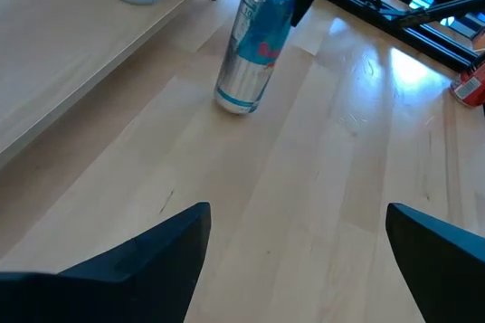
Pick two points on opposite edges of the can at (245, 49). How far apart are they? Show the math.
Actual size: about 4.8 cm
Endpoints: (228, 45), (276, 59)
Size in pixels = sqrt((276 - 228)^2 + (59 - 45)^2) = 50 px
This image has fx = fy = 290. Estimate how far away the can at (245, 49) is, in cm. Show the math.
Depth = focal length * actual size / size in pixels = 290 * 4.8 / 50 = 27.8 cm
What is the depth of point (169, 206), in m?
0.257
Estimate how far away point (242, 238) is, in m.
0.264
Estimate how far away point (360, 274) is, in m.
0.284
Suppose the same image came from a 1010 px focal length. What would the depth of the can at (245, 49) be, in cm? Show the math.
Depth = focal length * actual size / size in pixels = 1010 * 4.8 / 50 = 97.0 cm
